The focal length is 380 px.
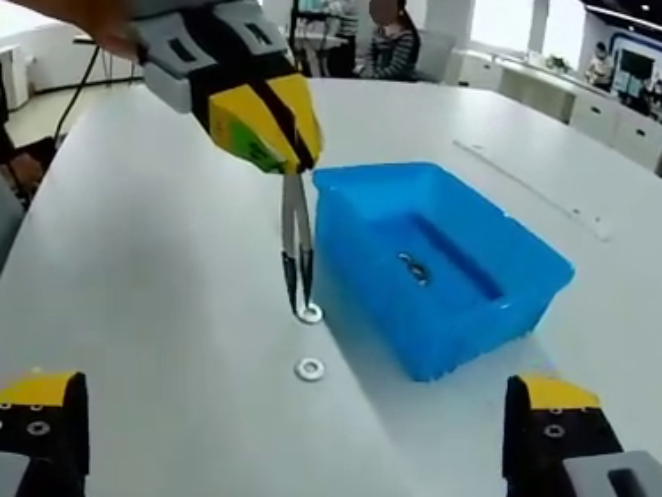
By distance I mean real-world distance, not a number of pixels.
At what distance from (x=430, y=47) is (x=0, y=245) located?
2.495 meters

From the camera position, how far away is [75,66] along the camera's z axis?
3168 millimetres

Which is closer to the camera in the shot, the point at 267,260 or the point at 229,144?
the point at 229,144

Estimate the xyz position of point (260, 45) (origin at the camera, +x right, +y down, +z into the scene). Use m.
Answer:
(-0.036, -0.105, 0.172)

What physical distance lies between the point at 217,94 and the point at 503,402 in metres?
0.215

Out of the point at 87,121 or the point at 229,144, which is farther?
the point at 87,121

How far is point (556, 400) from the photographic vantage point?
85mm

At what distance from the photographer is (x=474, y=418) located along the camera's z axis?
175 millimetres

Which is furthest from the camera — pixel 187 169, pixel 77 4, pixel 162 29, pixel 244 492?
pixel 187 169

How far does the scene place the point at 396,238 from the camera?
30.1 cm

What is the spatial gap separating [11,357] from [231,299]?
0.475 ft

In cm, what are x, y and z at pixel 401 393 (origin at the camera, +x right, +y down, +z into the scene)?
(3.8, 7.7, 18.6)

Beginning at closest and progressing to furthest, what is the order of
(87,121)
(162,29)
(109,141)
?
(162,29) → (109,141) → (87,121)

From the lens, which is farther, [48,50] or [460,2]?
[460,2]

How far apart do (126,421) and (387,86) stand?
36.21 inches

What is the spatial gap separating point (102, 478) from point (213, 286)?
0.140 m

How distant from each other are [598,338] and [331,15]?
203.4 cm

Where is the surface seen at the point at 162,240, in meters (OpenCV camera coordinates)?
(-0.127, -0.004, 0.264)

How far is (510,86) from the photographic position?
2744 millimetres

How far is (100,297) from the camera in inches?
8.09

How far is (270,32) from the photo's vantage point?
0.179m

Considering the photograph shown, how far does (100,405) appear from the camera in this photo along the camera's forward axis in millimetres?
148

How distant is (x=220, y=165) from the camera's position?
382mm
